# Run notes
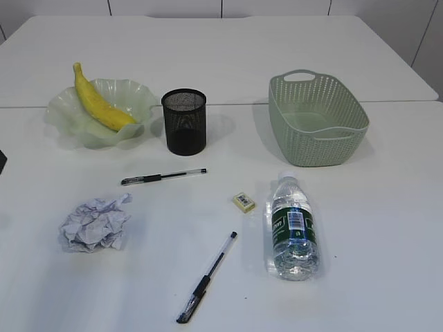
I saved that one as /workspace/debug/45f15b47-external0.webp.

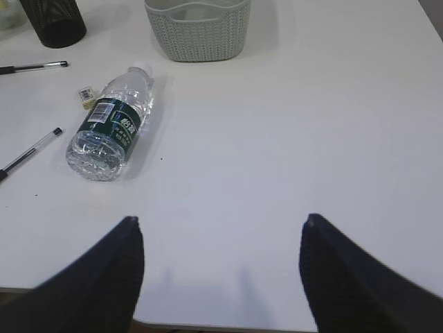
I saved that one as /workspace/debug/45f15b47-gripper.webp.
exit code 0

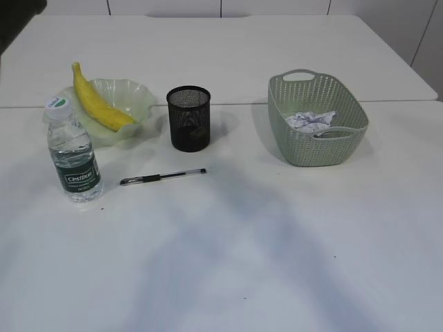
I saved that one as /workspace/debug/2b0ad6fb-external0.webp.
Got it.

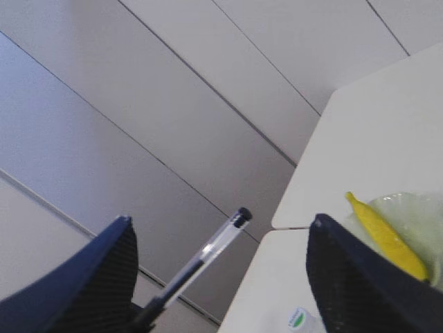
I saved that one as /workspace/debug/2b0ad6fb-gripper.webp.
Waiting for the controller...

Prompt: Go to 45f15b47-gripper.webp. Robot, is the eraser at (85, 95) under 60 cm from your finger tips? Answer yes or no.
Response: Yes

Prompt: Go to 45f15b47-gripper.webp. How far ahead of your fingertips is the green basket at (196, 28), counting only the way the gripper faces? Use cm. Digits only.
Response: 40.3

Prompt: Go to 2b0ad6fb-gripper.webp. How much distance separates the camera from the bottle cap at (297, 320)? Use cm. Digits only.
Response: 44.4

